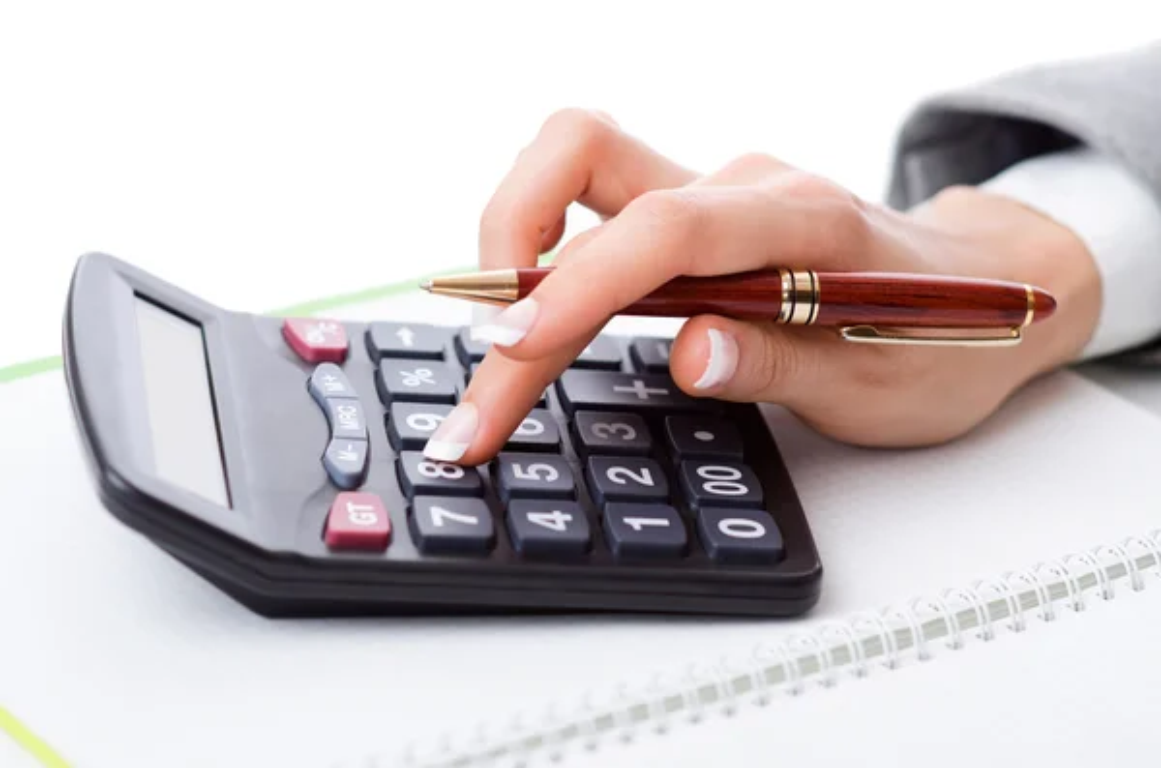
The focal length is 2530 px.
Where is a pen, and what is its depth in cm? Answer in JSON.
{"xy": [817, 302], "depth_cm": 51.9}
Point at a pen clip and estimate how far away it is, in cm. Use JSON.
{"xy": [931, 335], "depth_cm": 53.7}
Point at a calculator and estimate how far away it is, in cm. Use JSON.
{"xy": [407, 521], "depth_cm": 48.1}
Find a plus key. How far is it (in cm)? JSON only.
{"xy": [624, 393], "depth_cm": 54.4}
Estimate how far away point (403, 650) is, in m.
0.47
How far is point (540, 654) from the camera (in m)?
0.47
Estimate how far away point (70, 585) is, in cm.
48.9
